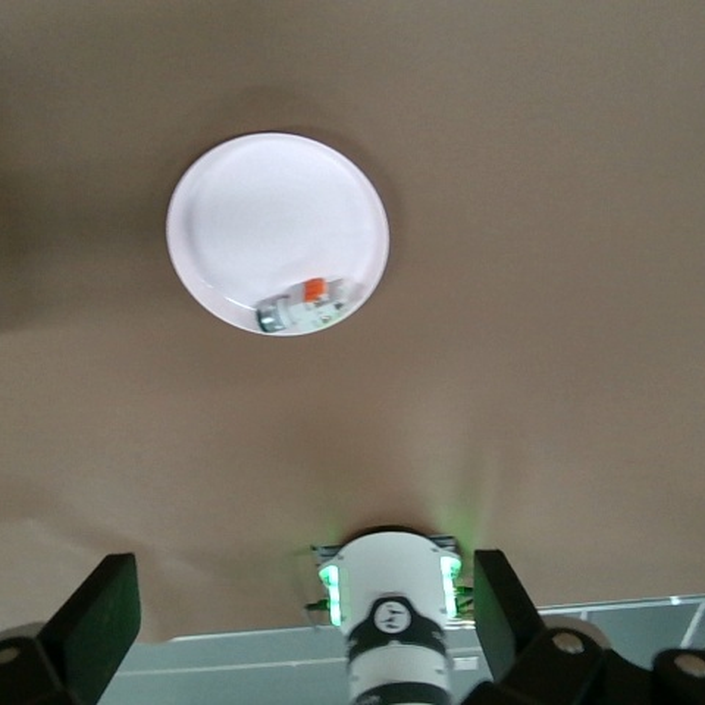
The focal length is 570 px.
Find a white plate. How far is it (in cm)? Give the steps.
Pixel: (273, 212)
Edges: (170, 248), (384, 211)
Size in pixels = √((384 - 170)² + (248 - 211)²) = 217 px
True size ≈ 18.3 cm
Distance = focal length × true size / size in pixels = 570 × 18.3 / 217 = 48.1 cm
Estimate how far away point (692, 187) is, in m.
0.472
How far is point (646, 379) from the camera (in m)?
0.595
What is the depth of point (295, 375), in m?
0.585
